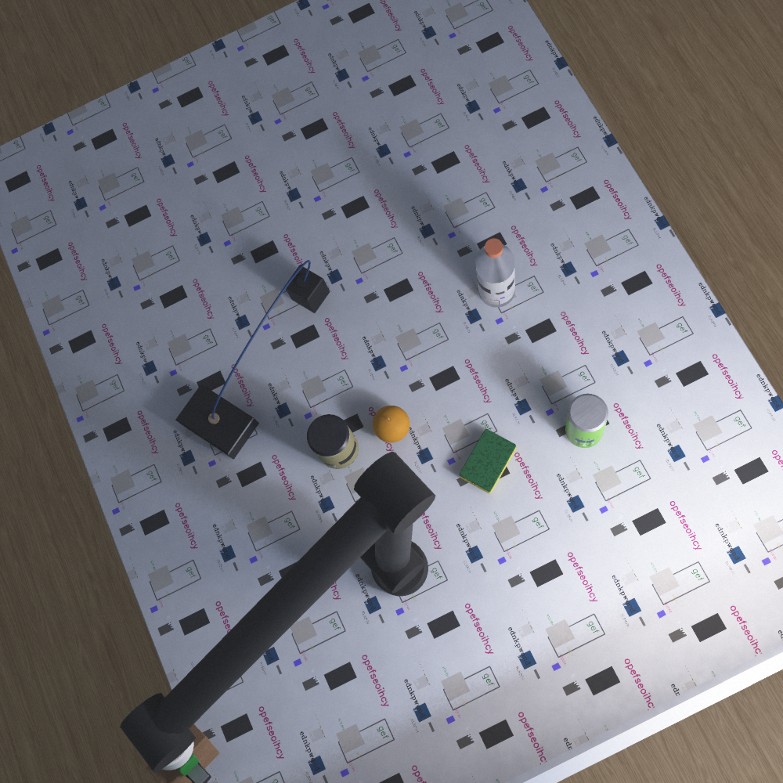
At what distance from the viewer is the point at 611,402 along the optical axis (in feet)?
6.003

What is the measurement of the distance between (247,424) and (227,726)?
1.702ft

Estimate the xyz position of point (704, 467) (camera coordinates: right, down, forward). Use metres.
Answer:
(0.537, 0.131, 1.777)

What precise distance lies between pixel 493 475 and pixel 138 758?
4.351 ft

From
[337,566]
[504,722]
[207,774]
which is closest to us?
[337,566]

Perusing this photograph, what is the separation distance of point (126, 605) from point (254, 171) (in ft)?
4.009

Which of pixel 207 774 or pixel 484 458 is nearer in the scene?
pixel 207 774

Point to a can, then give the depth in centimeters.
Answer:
(333,441), 175.9 centimeters

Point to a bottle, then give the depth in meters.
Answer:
[496, 273], 1.768 meters

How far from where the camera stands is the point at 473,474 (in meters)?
1.798

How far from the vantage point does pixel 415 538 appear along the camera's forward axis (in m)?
1.805

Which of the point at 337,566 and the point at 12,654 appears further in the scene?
the point at 12,654

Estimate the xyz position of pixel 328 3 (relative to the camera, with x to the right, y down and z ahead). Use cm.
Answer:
(-13.0, -80.2, 214.0)

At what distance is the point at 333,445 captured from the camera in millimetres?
1756

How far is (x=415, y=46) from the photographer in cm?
208.5

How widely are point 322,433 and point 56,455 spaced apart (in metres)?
1.293

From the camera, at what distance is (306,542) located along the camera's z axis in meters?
1.828

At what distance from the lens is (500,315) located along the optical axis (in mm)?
1901

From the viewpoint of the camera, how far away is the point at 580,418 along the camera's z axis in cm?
170.4
